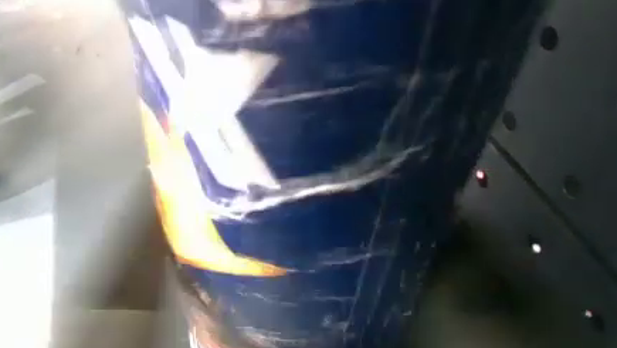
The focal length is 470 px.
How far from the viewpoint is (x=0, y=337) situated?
165mm

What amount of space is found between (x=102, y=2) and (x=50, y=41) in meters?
0.054

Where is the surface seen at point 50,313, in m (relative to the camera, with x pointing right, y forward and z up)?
(-0.101, 0.170, -0.054)

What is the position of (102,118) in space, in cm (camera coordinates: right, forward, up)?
(-11.3, 24.5, 3.1)

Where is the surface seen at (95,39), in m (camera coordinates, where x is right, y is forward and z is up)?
(-0.142, 0.297, 0.090)

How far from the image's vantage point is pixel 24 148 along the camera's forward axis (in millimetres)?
233

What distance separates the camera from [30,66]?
281mm

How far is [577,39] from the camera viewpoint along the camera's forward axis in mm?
106

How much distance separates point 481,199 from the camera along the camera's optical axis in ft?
0.424

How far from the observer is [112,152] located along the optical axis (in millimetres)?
228

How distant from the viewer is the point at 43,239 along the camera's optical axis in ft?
0.640

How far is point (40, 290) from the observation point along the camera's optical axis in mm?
178

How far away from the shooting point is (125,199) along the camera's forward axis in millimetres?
206
